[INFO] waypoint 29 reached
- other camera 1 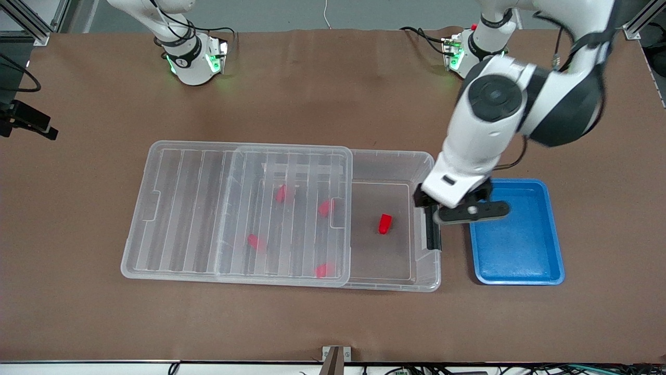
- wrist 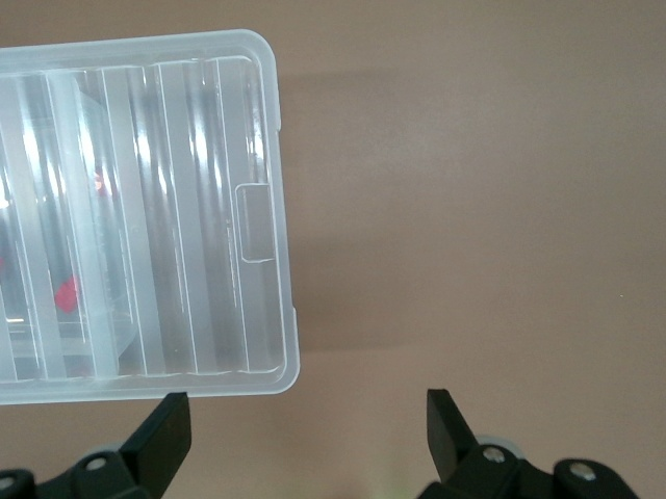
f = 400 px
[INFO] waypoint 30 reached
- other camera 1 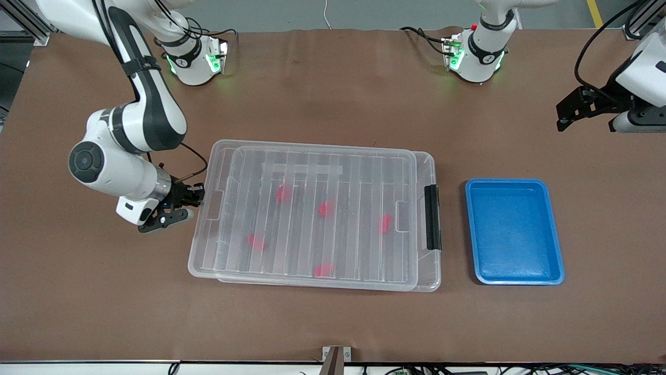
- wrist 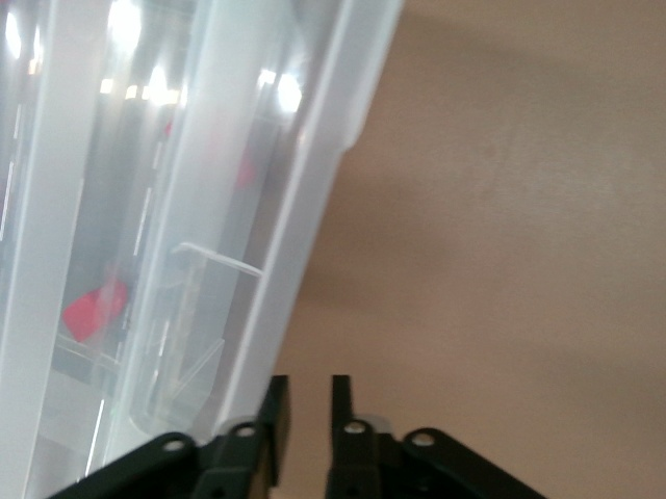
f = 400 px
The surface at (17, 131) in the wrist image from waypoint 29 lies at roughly 17.3 in from the camera.
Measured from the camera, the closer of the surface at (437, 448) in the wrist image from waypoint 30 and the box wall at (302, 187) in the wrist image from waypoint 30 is the surface at (437, 448) in the wrist image from waypoint 30.
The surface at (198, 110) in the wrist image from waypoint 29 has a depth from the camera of 18.3 in.
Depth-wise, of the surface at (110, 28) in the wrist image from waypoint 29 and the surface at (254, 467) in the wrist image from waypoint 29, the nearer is the surface at (110, 28) in the wrist image from waypoint 29.
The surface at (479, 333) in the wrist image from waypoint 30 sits 12.3 in from the camera.
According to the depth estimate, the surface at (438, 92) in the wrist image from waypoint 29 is 22.7 in from the camera.
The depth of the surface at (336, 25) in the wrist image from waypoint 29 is 22.3 in.
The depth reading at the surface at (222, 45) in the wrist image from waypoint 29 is 15.6 in.
